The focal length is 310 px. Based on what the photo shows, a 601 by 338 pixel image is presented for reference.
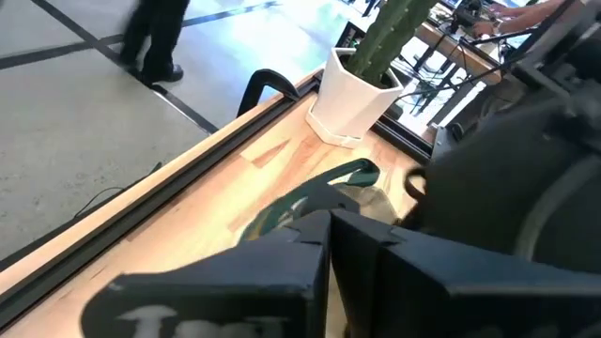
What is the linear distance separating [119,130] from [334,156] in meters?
1.275

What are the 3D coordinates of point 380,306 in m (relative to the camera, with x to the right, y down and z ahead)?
(0.017, 0.030, 0.067)

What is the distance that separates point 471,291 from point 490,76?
1927 mm

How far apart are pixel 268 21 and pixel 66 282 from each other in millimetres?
3083

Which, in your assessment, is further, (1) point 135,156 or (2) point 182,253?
(1) point 135,156

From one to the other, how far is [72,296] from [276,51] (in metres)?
2.594

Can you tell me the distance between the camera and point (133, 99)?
1.596 metres

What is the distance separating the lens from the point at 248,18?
2.814 m

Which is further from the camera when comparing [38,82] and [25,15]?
[25,15]

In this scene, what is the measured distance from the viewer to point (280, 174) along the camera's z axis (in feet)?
1.577

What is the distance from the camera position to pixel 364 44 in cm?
49.9

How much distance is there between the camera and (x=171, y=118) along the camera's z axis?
161.1 cm

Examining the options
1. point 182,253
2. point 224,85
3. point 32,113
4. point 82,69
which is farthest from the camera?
point 224,85

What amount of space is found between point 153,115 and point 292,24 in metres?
2.053

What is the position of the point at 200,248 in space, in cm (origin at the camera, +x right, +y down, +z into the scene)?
(-11.8, 8.8, 35.1)

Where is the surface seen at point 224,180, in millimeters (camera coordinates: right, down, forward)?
(-109, 12, 429)

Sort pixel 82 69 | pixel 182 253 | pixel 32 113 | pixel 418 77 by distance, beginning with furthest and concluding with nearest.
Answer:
pixel 418 77 → pixel 82 69 → pixel 32 113 → pixel 182 253

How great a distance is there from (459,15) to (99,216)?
1.910 meters

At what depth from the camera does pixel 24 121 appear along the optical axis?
4.179 feet

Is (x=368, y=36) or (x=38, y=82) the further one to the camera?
(x=38, y=82)

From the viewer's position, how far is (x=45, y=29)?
1676 millimetres

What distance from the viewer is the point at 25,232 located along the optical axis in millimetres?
1016

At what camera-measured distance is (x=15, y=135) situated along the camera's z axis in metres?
1.218
